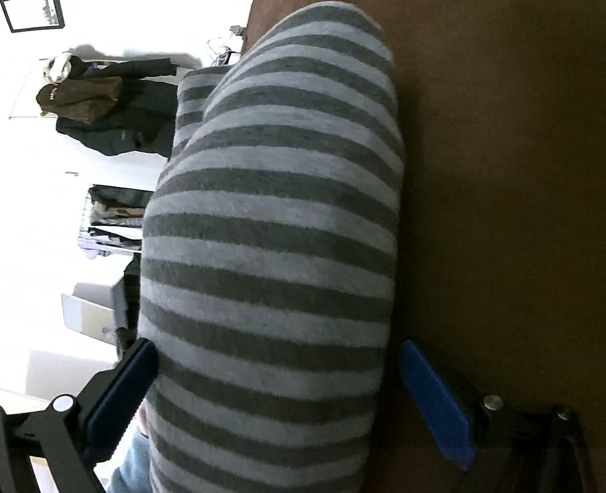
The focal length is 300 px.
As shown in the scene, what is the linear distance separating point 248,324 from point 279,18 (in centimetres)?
56.2

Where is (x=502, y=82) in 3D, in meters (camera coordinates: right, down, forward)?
(0.090, -0.072, 0.094)

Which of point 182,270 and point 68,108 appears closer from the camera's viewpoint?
point 182,270

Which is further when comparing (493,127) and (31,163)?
(31,163)

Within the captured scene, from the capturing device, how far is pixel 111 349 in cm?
192.2

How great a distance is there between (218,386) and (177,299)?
0.034 m

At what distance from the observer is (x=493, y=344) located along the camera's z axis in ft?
0.303

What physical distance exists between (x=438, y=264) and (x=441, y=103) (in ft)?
0.257

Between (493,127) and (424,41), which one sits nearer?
(493,127)

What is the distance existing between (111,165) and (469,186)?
1.770 m

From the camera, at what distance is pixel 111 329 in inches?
72.48

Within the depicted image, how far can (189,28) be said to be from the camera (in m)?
1.279

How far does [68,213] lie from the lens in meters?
1.626

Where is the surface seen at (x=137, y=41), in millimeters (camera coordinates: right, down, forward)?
(-984, -1282, 1303)

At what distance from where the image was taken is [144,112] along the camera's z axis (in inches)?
52.73

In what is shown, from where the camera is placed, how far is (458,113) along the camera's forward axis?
0.116 metres

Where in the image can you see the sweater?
[279,246]

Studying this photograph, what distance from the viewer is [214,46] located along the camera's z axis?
1.449 metres
